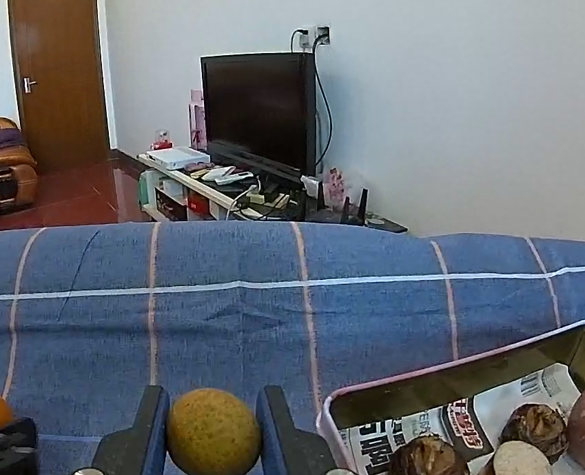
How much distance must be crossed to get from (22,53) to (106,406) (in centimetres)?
423.1

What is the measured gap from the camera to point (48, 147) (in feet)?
11.78

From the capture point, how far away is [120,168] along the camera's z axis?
373.4 cm

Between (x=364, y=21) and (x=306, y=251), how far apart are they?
1.33 m

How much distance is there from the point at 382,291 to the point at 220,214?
144.2 centimetres

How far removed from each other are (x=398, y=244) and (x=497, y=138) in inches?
38.57

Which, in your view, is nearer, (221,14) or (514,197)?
(514,197)

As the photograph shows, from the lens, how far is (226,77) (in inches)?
70.48

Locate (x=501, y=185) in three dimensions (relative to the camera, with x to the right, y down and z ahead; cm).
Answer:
(59.0, -15.7, 107.8)

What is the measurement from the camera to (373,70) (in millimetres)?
1351

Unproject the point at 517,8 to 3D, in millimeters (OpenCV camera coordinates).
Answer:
(623, -610, 888)

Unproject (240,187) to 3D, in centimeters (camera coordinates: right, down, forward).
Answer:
(-20.0, -19.7, 163.9)

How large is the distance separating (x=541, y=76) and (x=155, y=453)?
1165 mm

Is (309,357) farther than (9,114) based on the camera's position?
No

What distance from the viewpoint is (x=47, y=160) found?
3613 millimetres

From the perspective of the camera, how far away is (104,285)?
0.761ft

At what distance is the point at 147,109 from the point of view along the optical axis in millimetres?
3107

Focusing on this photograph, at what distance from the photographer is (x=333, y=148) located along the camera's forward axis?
1.59 meters

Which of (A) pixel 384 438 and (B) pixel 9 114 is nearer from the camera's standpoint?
(A) pixel 384 438

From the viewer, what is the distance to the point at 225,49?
2.04 meters

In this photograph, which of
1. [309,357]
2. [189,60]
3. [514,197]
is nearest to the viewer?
[309,357]

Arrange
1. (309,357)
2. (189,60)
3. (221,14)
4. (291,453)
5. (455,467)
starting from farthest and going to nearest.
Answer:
(189,60) > (221,14) > (309,357) > (455,467) > (291,453)

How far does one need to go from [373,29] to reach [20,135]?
2987 mm
